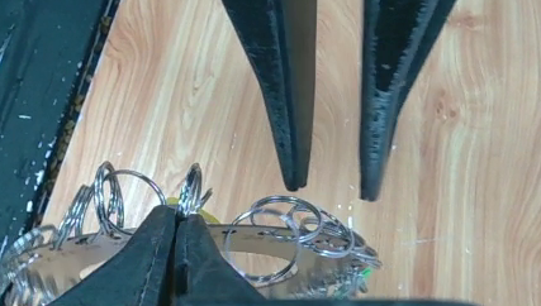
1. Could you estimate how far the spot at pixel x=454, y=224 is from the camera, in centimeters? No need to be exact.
about 41 cm
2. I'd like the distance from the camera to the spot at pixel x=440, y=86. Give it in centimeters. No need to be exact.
about 45 cm
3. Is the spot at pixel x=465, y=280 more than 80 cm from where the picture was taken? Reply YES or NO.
NO
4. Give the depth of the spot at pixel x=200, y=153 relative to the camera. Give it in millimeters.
about 400 mm
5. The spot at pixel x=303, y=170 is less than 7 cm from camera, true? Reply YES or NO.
NO
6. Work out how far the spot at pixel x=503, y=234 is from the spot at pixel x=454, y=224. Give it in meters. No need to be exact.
about 0.04 m
